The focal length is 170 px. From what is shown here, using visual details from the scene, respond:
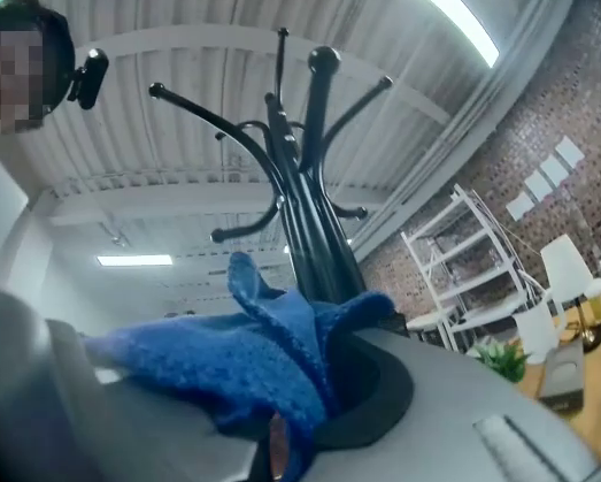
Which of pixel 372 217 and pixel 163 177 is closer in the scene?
pixel 163 177

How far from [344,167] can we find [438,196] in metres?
1.55

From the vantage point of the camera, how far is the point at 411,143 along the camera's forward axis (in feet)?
6.67

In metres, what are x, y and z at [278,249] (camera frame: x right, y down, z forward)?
(-0.497, 0.185, 3.938)

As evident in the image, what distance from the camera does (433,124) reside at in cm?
175.7

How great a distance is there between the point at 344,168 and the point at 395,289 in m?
2.51

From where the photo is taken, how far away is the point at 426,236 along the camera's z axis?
2.18 meters

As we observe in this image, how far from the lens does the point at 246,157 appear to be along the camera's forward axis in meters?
1.82

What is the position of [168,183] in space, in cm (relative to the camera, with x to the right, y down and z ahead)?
(-166.1, -69.2, 182.4)

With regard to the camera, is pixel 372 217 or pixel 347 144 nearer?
pixel 347 144

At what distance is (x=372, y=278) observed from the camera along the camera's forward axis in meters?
3.74

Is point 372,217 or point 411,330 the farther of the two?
point 372,217

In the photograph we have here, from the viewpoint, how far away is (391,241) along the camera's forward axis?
3.17 meters

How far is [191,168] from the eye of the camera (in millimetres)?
1753

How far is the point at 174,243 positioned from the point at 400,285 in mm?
4352

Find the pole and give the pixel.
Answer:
[311,227]

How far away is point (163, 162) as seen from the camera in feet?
5.18

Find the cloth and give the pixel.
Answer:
(251, 354)

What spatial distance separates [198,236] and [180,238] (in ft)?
1.10
